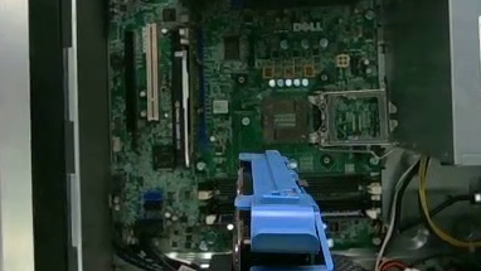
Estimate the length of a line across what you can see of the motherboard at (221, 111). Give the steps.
Real size ≈ 24.6 cm
Opposite edges: (111, 113), (386, 109)
Size in the image = √((386 - 111)² + (113 - 109)²) = 275 px
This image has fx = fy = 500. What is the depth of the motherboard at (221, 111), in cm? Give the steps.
Depth = focal length · real size / size in the image = 500 · 24.6 / 275 = 44.7 cm
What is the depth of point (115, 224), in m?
0.448
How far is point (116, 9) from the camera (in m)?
0.454
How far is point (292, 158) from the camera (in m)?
0.451
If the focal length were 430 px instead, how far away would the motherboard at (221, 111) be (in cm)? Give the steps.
Depth = focal length · real size / size in the image = 430 · 24.6 / 275 = 38.5 cm
